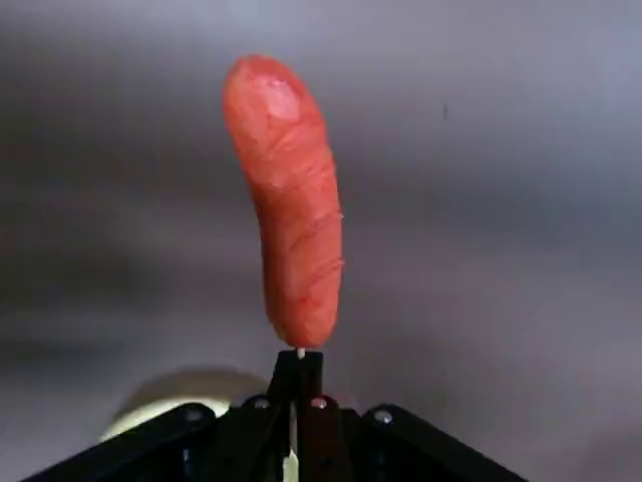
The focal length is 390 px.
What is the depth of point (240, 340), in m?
0.320
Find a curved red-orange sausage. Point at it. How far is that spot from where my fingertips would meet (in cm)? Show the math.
Where the fingertips would meet: pixel (302, 373), depth ≈ 15.6 cm
Curved red-orange sausage: pixel (291, 201), depth ≈ 10.9 cm
Ahead = object depth − fingertip depth = 10.9 − 15.6 = -4.7 cm
Right of the fingertips ≈ 0.0 cm
Down from the fingertips ≈ -6.3 cm
Straight-line distance = √(ahead² + right² + down²) = √((-4.7)² + 0.0² + (-6.3)²) = 7.9 cm
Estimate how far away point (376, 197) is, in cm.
29.7
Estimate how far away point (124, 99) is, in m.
0.282
